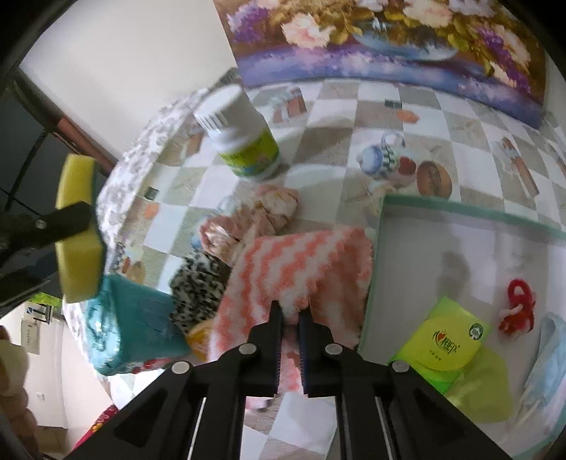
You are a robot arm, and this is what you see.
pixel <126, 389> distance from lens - 7 inches
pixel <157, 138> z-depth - 16 inches
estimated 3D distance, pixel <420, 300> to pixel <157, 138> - 22 inches
